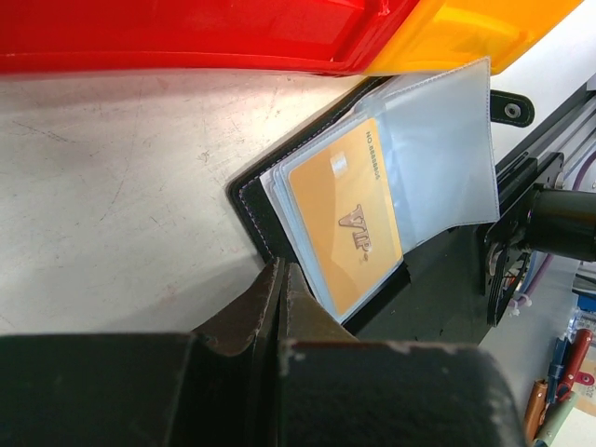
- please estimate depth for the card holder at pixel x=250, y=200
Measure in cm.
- approximately 14.1 cm
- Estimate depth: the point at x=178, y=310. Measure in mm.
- approximately 135 mm
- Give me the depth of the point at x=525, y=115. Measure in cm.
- approximately 21.4 cm
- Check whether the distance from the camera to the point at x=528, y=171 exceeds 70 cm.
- no
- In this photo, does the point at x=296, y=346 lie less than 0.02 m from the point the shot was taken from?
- no
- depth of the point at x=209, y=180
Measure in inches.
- approximately 5.2 in
